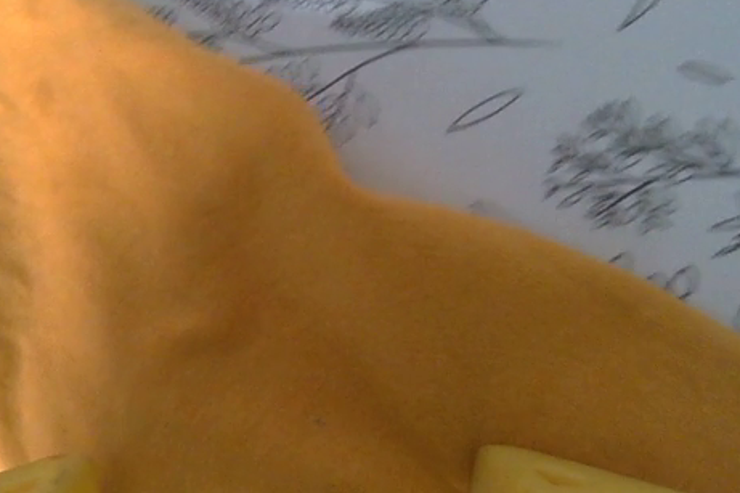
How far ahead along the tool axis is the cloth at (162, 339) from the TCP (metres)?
approximately 0.019 m
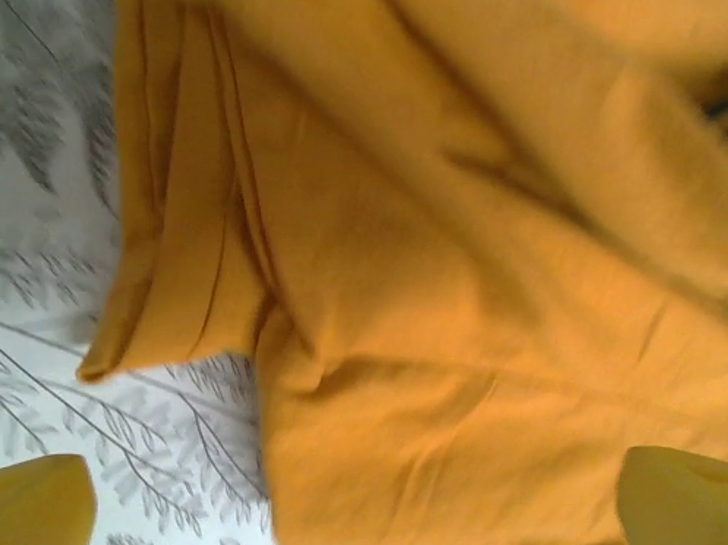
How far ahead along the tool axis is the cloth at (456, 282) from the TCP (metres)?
approximately 0.064 m
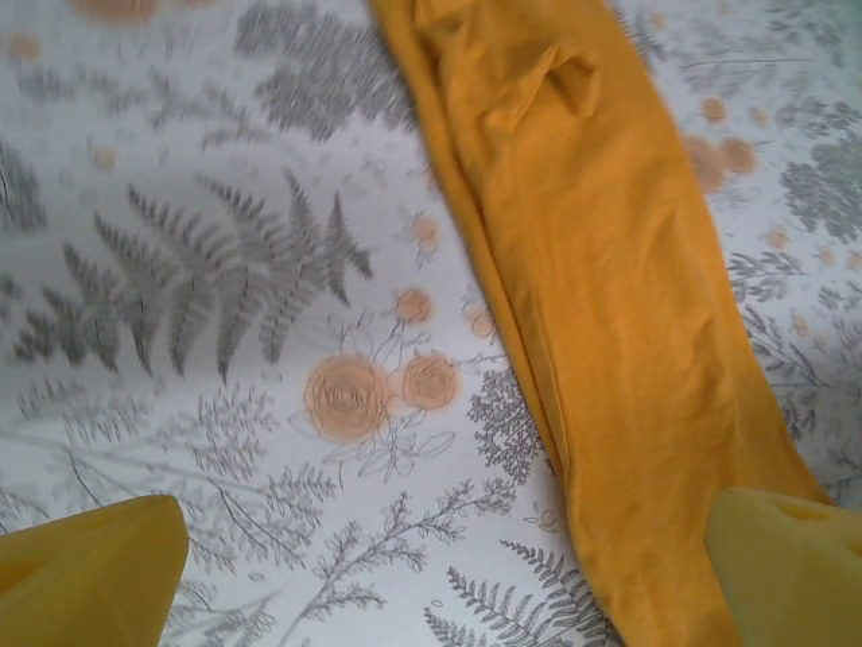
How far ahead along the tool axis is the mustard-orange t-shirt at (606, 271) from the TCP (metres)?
approximately 0.202 m
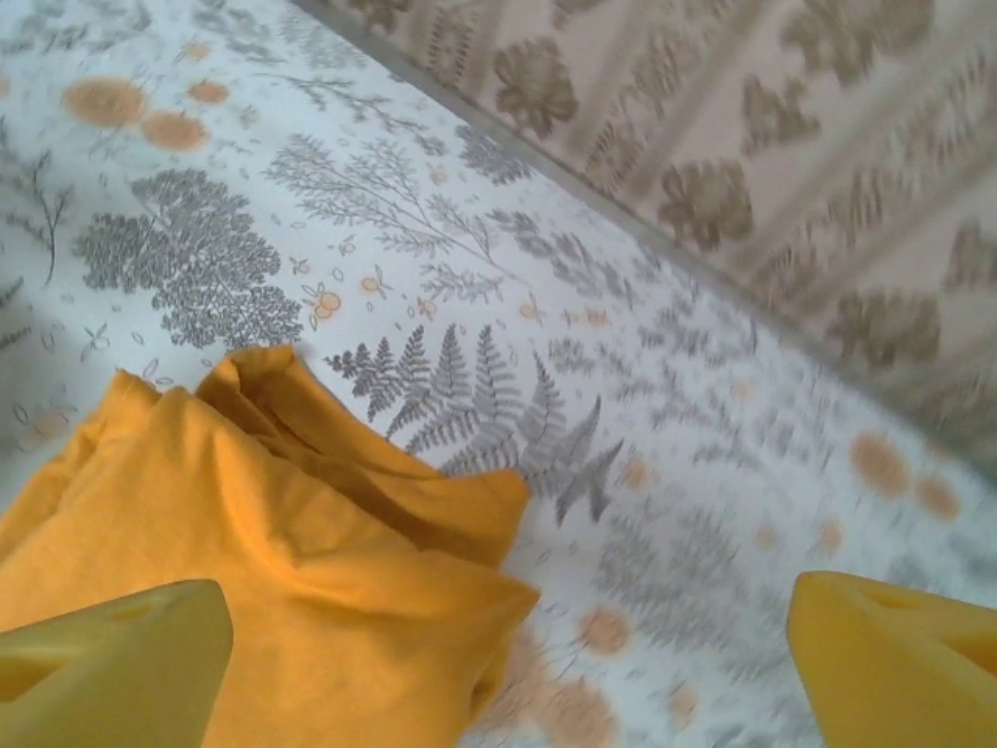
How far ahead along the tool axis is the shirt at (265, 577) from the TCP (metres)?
approximately 0.094 m
